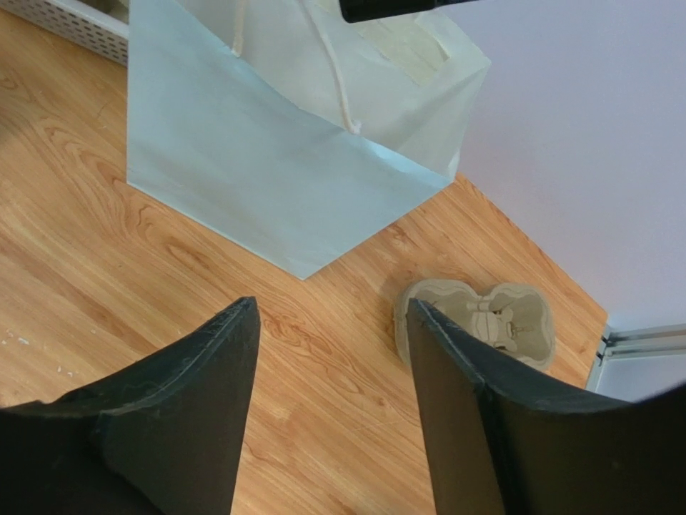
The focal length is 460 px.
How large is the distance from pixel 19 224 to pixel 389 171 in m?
0.348

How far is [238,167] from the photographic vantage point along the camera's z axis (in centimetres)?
35.0

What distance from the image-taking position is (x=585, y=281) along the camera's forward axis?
27.14 inches

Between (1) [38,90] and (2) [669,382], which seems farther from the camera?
(2) [669,382]

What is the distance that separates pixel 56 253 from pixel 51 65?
0.198 metres

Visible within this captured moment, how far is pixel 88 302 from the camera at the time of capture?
1.377ft

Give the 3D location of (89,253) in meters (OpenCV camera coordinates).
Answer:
(-0.240, -0.004, 0.430)

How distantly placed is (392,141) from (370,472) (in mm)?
342

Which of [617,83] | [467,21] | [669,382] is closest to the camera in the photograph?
[617,83]

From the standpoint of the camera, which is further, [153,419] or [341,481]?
[341,481]

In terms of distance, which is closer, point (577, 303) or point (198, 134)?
point (198, 134)

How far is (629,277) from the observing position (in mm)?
637

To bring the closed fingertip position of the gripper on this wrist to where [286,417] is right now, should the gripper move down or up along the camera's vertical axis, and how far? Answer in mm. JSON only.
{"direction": "down", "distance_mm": 146}

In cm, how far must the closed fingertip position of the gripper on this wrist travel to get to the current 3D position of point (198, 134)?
23.6

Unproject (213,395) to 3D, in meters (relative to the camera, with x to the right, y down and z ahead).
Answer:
(-0.027, 0.029, 0.096)

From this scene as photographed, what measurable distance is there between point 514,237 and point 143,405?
668mm

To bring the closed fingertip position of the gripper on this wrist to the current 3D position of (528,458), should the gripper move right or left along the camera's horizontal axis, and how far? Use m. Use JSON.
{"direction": "right", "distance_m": 0.027}

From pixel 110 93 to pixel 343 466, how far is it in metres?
0.461

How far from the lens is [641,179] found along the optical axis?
0.523 m

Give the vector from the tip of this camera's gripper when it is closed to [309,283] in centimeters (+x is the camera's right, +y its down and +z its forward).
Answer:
(-3.4, 1.3, 36.8)

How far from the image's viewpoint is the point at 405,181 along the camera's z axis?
11.32 inches

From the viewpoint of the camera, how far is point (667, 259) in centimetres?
58.3

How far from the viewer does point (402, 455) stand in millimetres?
512

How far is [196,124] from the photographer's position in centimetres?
32.4

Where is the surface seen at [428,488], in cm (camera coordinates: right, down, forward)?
(9.5, 25.8, 51.5)

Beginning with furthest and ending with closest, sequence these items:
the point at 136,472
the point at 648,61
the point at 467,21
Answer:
the point at 467,21 → the point at 648,61 → the point at 136,472
